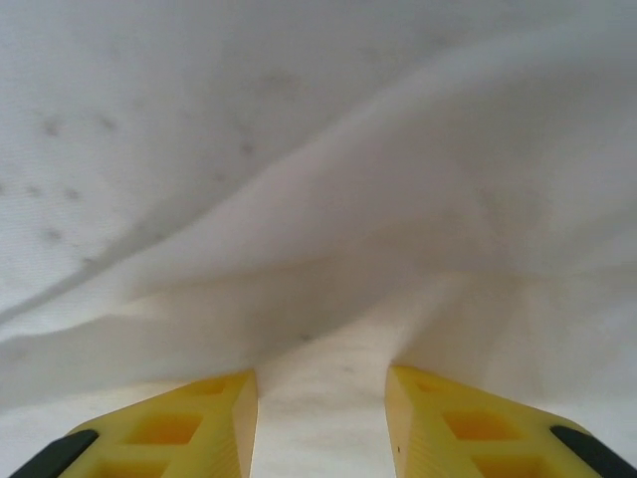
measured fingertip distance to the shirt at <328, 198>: 1.9 inches
